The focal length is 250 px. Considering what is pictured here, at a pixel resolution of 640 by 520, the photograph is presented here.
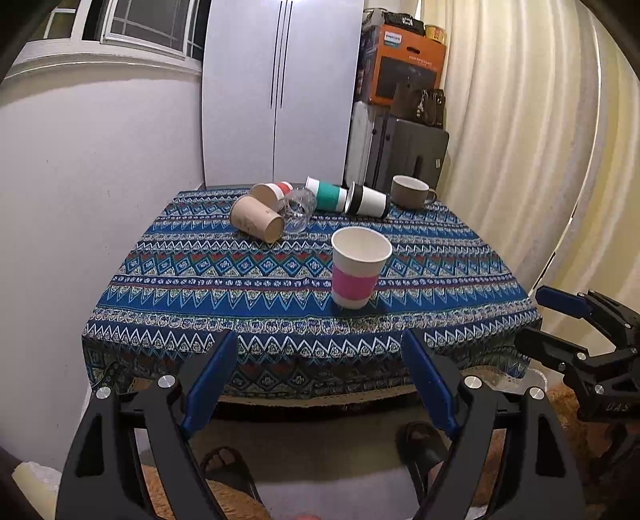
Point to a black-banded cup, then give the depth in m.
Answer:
(367, 200), 0.513 m

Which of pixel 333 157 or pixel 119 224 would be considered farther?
pixel 333 157

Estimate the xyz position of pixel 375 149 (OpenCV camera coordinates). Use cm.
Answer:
(31.4, -68.4, 129.4)

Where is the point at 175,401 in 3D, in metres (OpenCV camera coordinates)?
(-0.050, 0.046, 0.065)

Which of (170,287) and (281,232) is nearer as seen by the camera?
(170,287)

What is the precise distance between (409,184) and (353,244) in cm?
42.3

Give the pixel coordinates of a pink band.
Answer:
(355,285)

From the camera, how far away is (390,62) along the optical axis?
38.97 inches

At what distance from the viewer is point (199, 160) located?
1.448 meters

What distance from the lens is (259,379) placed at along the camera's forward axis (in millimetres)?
271

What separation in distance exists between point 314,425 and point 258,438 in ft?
0.499

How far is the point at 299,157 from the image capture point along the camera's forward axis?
1.578 metres

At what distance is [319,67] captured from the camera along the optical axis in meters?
1.187

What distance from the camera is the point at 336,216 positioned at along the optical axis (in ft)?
1.770

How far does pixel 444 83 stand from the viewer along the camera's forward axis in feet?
3.368

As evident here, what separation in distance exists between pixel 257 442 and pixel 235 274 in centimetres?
45.1

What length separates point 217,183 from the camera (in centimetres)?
159.7

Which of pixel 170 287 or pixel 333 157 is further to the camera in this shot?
pixel 333 157

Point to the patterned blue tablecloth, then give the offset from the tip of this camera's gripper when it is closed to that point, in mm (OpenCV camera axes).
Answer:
(223,280), offset (-146, -17, 220)

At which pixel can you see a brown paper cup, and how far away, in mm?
(257, 219), 403 mm

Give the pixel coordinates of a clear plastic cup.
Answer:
(297, 210)

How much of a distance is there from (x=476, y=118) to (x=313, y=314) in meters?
1.282

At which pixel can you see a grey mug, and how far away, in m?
(411, 191), 0.573 m
